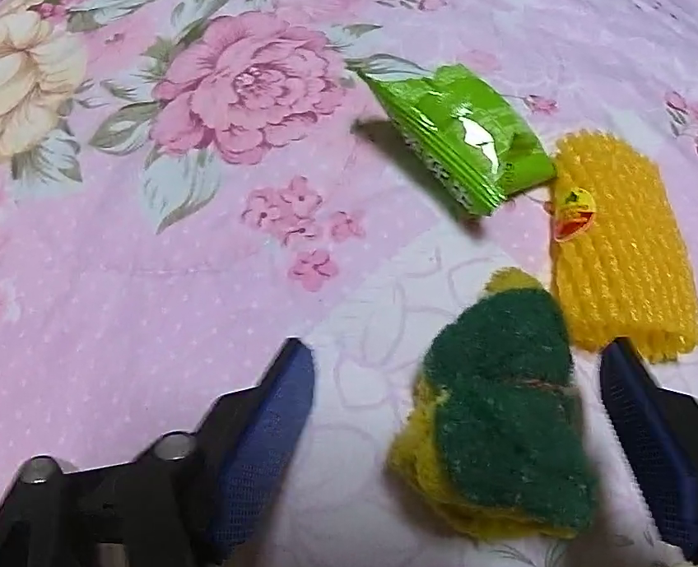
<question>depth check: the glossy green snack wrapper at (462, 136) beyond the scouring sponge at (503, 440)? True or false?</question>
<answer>True.</answer>
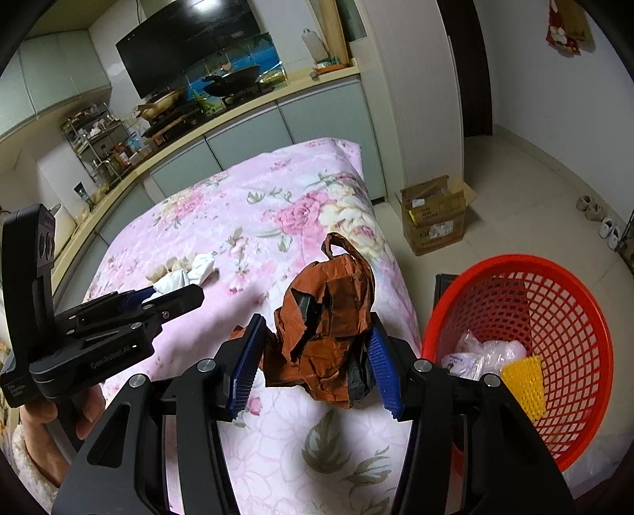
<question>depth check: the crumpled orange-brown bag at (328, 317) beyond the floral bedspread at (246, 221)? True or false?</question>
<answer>False.</answer>
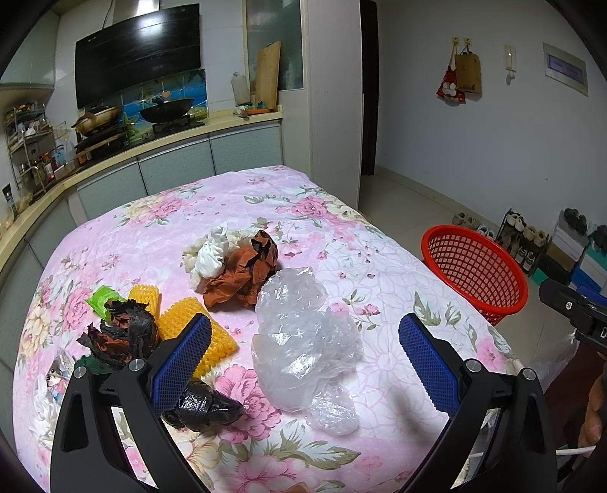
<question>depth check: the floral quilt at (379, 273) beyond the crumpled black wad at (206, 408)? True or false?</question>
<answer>True.</answer>
